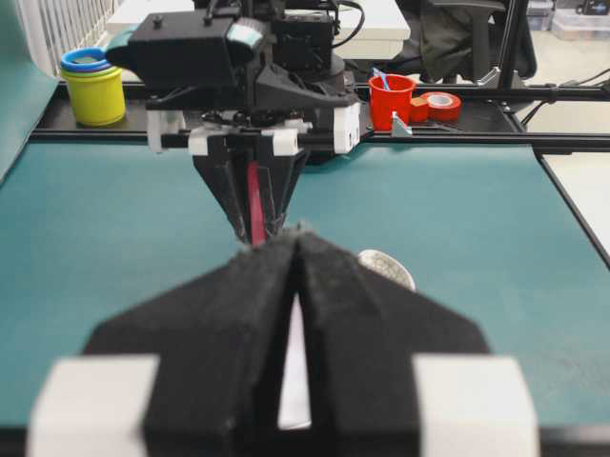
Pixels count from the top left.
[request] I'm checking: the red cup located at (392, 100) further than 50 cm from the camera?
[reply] yes
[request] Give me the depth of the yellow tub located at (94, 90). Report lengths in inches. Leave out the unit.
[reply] 31.4
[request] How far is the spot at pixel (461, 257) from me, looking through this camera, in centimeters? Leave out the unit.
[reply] 59.8
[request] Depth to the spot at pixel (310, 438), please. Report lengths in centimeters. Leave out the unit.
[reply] 7.2
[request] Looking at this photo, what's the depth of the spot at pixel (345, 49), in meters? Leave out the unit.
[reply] 1.201
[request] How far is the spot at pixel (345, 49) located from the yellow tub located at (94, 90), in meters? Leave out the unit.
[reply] 0.570
